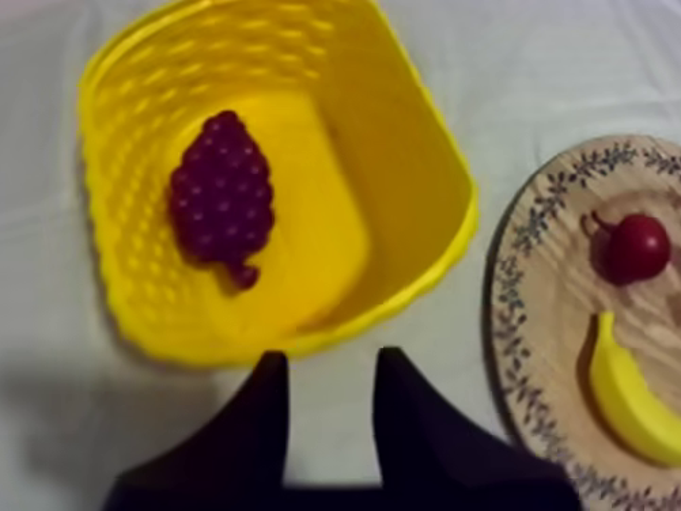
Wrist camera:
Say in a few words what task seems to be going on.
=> moving toy fruit between containers
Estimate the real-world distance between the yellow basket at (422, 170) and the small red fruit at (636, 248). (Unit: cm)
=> 17.3 cm
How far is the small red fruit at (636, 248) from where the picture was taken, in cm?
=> 33.4 cm
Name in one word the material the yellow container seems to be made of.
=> plastic
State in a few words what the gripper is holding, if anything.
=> nothing, it's empty
